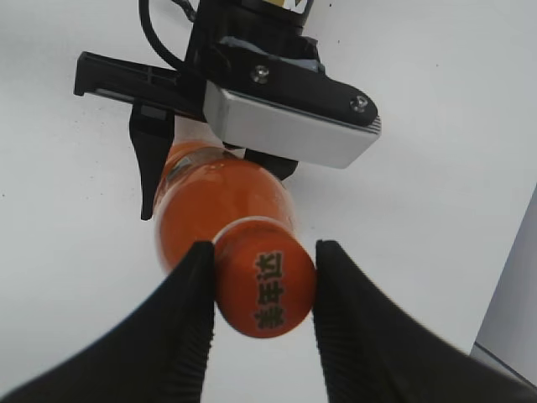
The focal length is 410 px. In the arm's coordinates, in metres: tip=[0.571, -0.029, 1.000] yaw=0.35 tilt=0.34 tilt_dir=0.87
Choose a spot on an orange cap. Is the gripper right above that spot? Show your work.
Orange cap: at (264, 287)
Going straight down, the gripper lands at: (266, 273)
Error right in the picture ≈ -0.005 m
Error up in the picture ≈ 0.002 m
Picture right, in the arm's axes = (cos(yaw), sin(yaw)) = (cos(0.35), sin(0.35)) = (0.939, 0.343)
Picture up, in the arm's axes = (-sin(yaw), cos(yaw)) = (-0.343, 0.939)
Move = error right × picture right + error up × picture up = -0.005 × (0.939, 0.343) + 0.002 × (-0.343, 0.939) = (-0.005, 0.000) m
Target = tip + move = (0.571, -0.029) + (-0.005, 0.000) = (0.566, -0.029) m
Distance to move = √((-0.005)² + 0.000²) = 0.005 m
Lined up (within 0.02 m)? 0.005 < 0.02, so yes
